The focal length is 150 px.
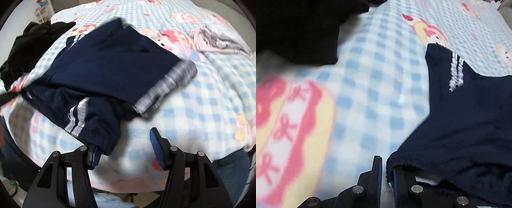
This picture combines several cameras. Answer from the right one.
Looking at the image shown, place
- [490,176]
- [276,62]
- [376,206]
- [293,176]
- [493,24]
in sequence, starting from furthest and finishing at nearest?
[493,24], [276,62], [490,176], [293,176], [376,206]

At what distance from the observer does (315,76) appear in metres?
0.16

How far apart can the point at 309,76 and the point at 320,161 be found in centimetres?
10.2

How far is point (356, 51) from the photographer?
21.0 cm

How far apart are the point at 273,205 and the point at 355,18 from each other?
1.122ft

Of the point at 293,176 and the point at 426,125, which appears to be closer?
the point at 293,176

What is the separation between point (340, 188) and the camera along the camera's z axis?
4.05 inches

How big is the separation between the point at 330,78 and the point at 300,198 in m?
0.13

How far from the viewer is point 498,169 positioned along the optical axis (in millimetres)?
131

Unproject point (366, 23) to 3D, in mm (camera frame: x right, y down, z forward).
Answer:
(-38, -169, 275)

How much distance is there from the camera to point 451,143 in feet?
0.45

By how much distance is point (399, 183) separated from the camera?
8.2cm

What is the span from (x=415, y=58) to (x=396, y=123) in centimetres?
14.3

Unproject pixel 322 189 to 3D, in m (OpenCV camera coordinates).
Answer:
(-0.051, 0.068, 0.097)

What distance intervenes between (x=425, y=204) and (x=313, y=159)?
3.80 inches

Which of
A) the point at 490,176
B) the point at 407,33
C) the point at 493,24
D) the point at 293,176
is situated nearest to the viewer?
the point at 293,176

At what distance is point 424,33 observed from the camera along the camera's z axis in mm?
337

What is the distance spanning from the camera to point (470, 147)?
13.5cm

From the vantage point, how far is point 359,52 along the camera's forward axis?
210 millimetres

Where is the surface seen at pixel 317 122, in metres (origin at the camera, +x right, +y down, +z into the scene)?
(-0.063, 0.016, 0.129)

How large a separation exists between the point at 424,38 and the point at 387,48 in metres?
0.13

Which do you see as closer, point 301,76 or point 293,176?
point 293,176

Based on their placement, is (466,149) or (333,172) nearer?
(333,172)
